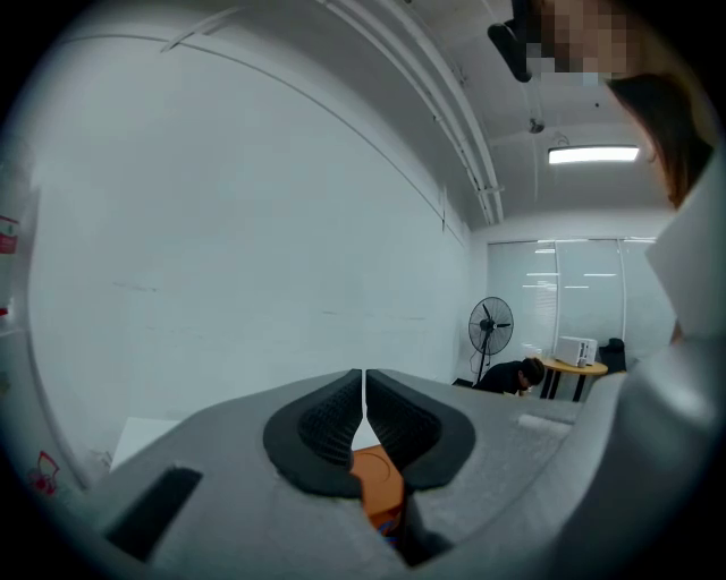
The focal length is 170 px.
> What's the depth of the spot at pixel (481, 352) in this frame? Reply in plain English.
The z-distance from the camera to the spot at pixel (481, 352) is 83.1 in.
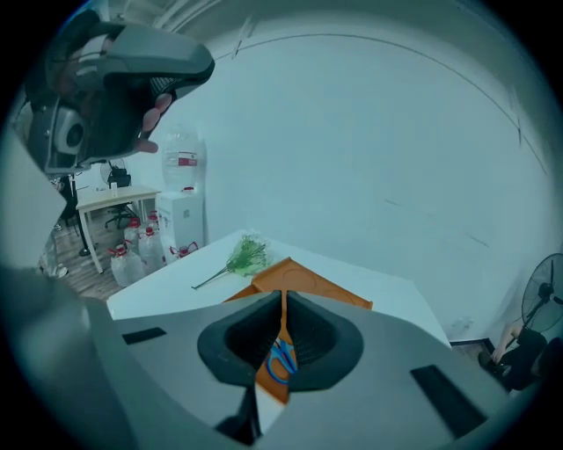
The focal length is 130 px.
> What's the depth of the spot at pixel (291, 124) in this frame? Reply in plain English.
The z-distance from the camera to the spot at pixel (291, 124) is 24.9 in.
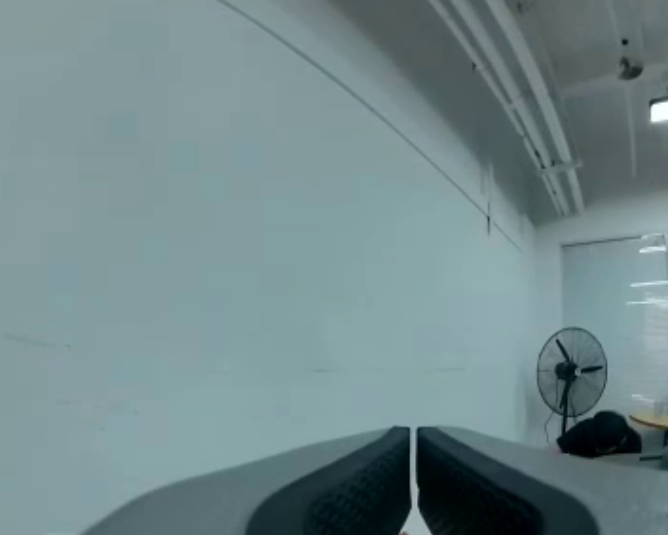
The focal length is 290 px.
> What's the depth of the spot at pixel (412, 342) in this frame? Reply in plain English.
The z-distance from the camera to the spot at pixel (412, 342) is 46.9 in.
